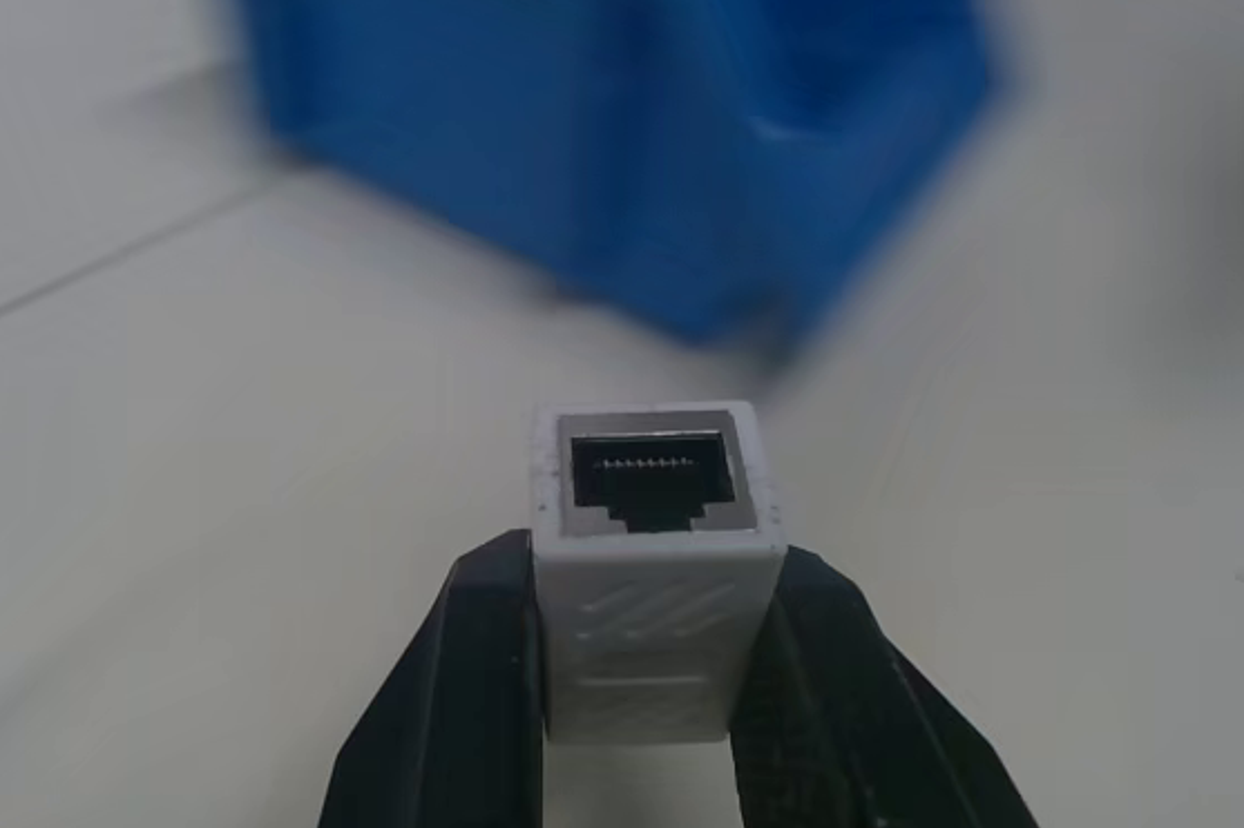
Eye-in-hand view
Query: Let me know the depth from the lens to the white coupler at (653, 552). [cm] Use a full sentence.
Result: From where the picture was taken, the white coupler at (653, 552) is about 7.3 centimetres away.
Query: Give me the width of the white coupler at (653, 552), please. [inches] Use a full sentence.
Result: To fit around the white coupler at (653, 552), the fingers should spread 0.8 inches.
